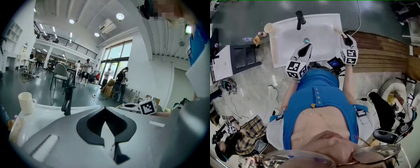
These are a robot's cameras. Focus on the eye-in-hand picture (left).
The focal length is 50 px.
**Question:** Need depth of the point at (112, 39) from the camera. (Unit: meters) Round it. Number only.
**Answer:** 3.92

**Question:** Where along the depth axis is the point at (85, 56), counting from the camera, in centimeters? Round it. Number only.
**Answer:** 524

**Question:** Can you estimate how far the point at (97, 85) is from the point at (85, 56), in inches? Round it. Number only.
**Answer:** 147

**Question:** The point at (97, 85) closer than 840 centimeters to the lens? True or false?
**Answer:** true

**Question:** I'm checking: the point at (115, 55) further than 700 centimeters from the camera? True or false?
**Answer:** false

